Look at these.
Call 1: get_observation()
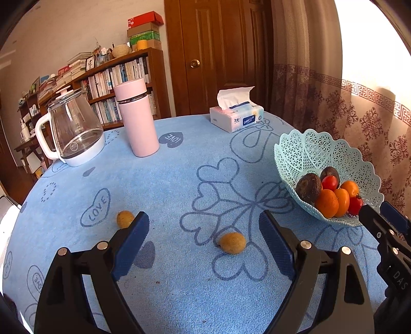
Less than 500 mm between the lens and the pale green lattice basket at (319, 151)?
Yes.
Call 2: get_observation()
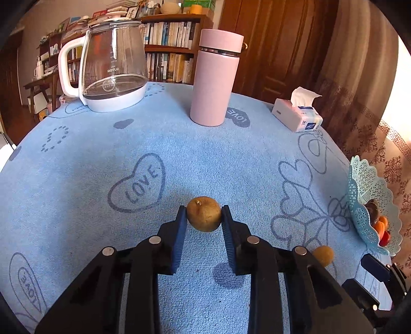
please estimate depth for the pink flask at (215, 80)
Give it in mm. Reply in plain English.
Relative to the camera, the pink flask at (215, 80) sits at a depth of 205 mm.
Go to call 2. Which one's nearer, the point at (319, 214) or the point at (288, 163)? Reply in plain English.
Looking at the point at (319, 214) and the point at (288, 163), what sits nearer the lens is the point at (319, 214).
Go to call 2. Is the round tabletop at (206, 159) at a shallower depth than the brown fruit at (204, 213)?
No.
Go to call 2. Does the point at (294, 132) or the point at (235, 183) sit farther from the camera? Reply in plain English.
Of the two, the point at (294, 132) and the point at (235, 183), the farther is the point at (294, 132).
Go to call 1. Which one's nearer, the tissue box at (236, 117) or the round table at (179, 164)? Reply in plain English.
For the tissue box at (236, 117) versus the round table at (179, 164), closer to the camera is the round table.
